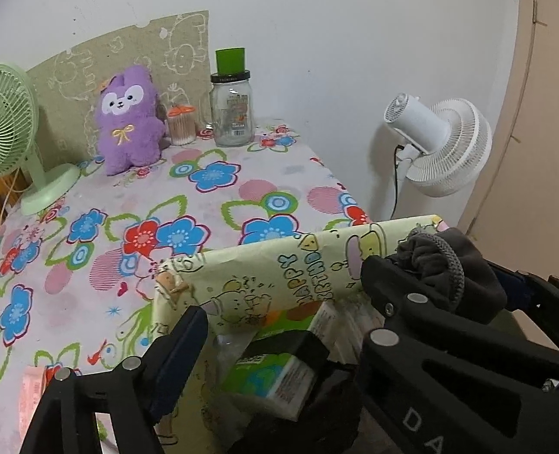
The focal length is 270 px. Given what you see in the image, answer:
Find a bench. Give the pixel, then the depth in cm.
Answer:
(213,213), 33.1 cm

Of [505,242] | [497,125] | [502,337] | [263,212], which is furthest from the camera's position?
[505,242]

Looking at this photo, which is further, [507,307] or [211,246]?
[211,246]

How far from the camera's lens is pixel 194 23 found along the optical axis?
0.412 m

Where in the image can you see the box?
(291,265)

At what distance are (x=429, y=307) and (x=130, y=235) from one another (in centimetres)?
33.4

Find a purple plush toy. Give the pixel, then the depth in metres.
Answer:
(129, 120), 0.402 metres

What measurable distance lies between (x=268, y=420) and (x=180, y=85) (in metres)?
0.597

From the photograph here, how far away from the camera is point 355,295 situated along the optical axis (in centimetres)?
19.2

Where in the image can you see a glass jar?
(233, 110)

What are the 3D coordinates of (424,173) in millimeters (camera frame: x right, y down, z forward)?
(353, -135, 578)

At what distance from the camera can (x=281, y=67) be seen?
529mm

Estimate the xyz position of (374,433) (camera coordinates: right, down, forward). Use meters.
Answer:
(0.056, 0.125, 0.118)

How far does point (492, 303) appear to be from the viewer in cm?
8.9

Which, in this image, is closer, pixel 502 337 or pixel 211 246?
pixel 502 337

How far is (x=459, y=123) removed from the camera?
0.496m

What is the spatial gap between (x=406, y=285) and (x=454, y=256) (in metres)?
0.027

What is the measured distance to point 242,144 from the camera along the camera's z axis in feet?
1.566

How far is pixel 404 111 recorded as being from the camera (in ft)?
1.648

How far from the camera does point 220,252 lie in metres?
0.146

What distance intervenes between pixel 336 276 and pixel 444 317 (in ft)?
0.373
